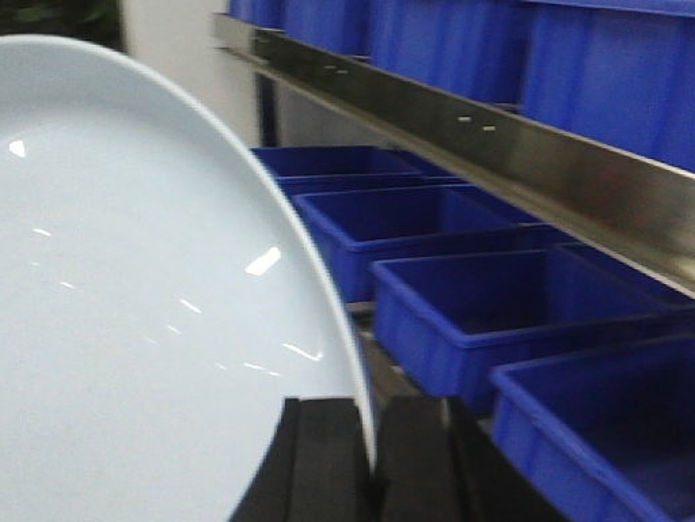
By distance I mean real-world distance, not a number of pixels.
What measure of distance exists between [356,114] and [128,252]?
93.8cm

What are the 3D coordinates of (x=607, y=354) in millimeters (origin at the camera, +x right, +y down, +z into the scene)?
(457, 163, 1169)

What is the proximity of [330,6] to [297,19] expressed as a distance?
10.1cm

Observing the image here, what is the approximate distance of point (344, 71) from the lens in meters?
1.197

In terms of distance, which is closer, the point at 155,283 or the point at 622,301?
the point at 155,283

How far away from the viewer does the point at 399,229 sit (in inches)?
78.89

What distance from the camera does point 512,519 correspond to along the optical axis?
7.9 centimetres

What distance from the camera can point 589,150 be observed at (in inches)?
24.95

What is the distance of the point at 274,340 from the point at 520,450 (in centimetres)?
95.1

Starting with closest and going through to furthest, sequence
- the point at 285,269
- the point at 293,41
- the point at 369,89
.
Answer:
1. the point at 285,269
2. the point at 369,89
3. the point at 293,41

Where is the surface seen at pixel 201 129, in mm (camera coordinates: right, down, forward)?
(-37, -34, 173)

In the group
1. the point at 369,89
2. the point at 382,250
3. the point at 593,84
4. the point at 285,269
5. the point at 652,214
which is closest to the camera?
the point at 285,269

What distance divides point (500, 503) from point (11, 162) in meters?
0.175

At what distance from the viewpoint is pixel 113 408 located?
0.188m

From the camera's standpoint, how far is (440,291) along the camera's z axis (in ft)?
5.078

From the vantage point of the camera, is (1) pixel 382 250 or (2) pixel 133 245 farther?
(1) pixel 382 250

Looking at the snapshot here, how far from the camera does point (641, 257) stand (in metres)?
0.609

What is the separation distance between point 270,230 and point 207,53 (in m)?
2.182

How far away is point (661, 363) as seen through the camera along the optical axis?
1.248 m

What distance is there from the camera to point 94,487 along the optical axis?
0.187 metres

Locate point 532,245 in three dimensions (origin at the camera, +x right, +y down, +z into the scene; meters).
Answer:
(0.494, -0.042, 1.768)

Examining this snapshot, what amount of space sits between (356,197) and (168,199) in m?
1.751
